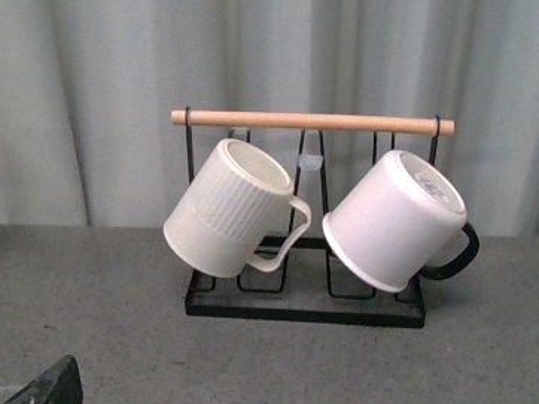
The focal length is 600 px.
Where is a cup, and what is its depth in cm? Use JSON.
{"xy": [238, 194], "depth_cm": 47.5}
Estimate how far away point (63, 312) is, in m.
0.567
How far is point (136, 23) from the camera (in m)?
0.585
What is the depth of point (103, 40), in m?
0.605
